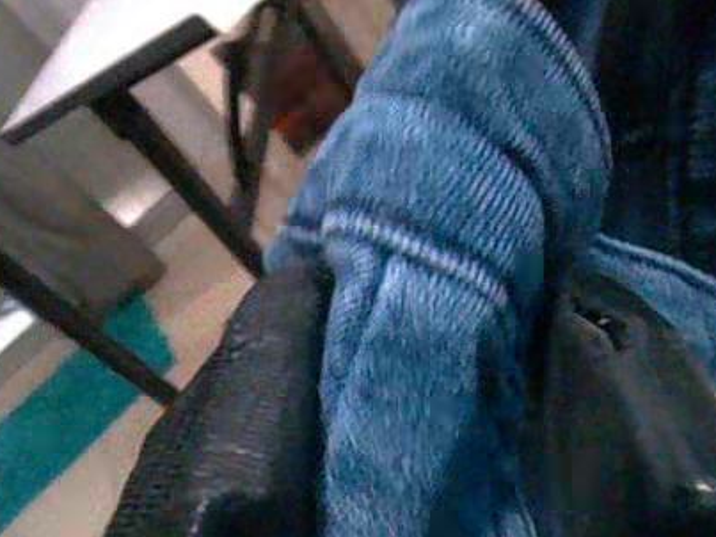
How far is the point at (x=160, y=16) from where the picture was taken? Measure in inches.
Looks like 23.7 inches.

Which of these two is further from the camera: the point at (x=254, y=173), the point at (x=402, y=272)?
That's the point at (x=254, y=173).

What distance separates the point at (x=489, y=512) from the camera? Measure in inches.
Approximately 3.1 inches.

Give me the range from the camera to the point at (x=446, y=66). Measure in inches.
The camera is 3.2 inches from the point at (x=446, y=66).

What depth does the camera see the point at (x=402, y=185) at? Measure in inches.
Roughly 3.0 inches.

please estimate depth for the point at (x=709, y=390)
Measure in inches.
The depth is 2.7 inches.

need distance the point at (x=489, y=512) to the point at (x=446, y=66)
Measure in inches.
About 1.9 inches, straight-line.

